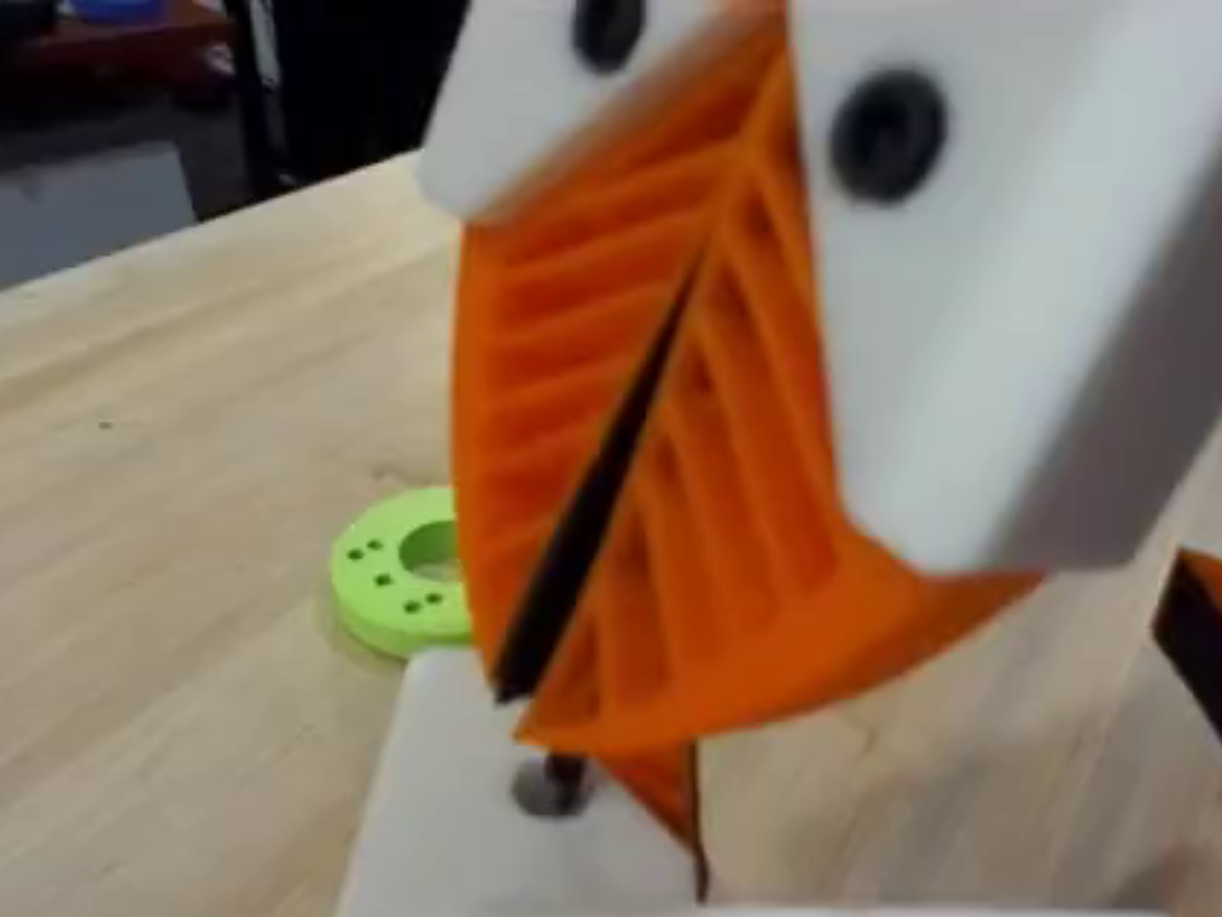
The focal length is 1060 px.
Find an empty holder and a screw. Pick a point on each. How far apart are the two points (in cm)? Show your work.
Empty holder: at (475, 871), depth: about 11.2 cm
Screw: at (548, 784), depth: about 12.8 cm
Offset in the image plane: about 0.8 cm
Depth offset = 12.8 - 11.2 = 1.6 cm
Distance = sqrt(offset in the image plane^2 + depth offset^2) = sqrt(0.8^2 + 1.6^2) = 1.8 cm
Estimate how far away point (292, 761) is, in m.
0.351
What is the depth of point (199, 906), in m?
0.308
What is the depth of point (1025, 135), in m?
0.067
